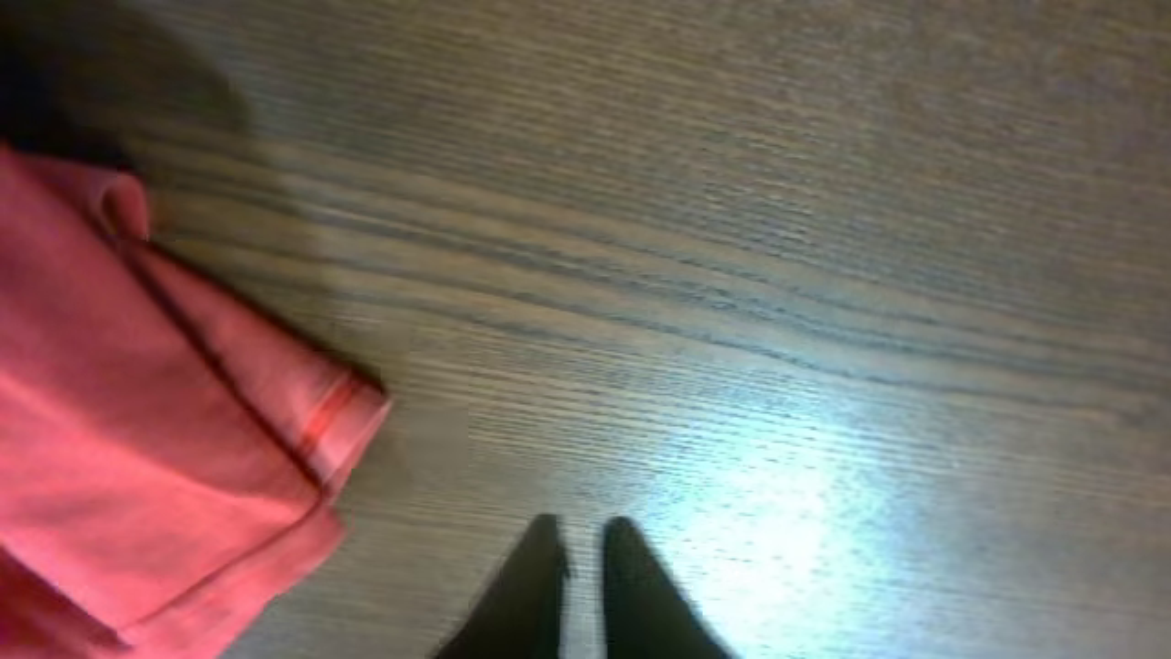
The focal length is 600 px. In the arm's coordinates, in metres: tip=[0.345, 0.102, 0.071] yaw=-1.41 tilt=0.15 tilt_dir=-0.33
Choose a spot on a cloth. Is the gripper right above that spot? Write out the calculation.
Cloth: pixel (189, 429)
Spot straight below the gripper: (562, 367)
Gap right in the picture ≈ -0.093 m
Gap up in the picture ≈ -0.007 m
Picture right, in the arm's axes = (cos(yaw), sin(yaw)) = (cos(-1.41), sin(-1.41)) = (0.160, -0.987)
Picture up, in the arm's axes = (-sin(yaw), cos(yaw)) = (0.987, 0.160)
Move = gap right * picture right + gap up * picture up = -0.093 * (0.160, -0.987) + (-0.007) * (0.987, 0.160) = (-0.022, 0.091) m
Target = tip + move = (0.345, 0.102) + (-0.022, 0.091) = (0.323, 0.193) m
Distance to move = sqrt((-0.022)^2 + 0.091^2) = 0.094 m
Lined up (within 0.02 m)? 0.094 >= 0.02, so no
